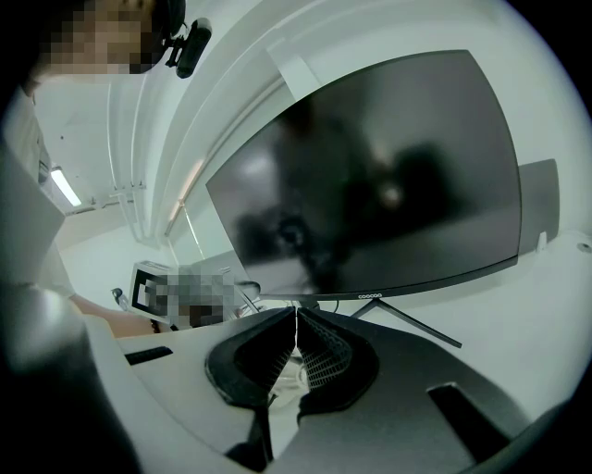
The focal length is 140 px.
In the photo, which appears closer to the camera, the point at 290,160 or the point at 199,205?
the point at 290,160

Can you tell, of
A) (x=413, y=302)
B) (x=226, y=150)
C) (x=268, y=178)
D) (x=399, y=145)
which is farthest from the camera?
(x=226, y=150)

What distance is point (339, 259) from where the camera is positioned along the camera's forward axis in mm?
231

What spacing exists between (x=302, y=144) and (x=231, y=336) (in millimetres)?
236

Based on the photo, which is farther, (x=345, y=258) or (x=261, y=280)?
(x=261, y=280)

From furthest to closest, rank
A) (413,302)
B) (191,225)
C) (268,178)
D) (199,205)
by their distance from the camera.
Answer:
(191,225)
(199,205)
(413,302)
(268,178)

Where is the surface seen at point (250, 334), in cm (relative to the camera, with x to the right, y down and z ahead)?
(-2.4, 5.0, 6.1)

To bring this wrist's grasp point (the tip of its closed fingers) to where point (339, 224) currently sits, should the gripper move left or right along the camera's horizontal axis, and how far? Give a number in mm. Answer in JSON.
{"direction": "right", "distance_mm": 73}

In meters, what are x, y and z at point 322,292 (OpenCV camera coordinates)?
(0.053, 0.114, 0.273)

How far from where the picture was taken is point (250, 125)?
0.676 m

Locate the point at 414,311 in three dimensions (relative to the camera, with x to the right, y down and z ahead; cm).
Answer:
(26.7, 16.9, 23.7)

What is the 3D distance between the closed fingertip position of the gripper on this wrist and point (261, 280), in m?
0.265

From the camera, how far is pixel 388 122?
0.426 feet

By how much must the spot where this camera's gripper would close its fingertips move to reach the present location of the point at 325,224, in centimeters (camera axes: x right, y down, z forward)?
(5.3, -7.3, 11.5)

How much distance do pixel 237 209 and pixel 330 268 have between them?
234mm

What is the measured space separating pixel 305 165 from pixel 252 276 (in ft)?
0.985

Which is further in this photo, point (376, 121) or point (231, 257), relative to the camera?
point (231, 257)

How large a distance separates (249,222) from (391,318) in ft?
1.262

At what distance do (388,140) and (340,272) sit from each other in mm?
217

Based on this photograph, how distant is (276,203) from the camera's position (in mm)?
248

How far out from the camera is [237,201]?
29.0 cm

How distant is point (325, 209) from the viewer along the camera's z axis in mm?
213

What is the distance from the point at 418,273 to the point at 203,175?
4.802 ft

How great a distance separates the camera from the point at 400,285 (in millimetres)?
197

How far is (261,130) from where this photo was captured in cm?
21.0

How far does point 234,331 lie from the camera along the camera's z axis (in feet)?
0.202

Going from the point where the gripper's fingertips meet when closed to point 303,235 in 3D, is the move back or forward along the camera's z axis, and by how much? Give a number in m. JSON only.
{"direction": "forward", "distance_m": 0.140}
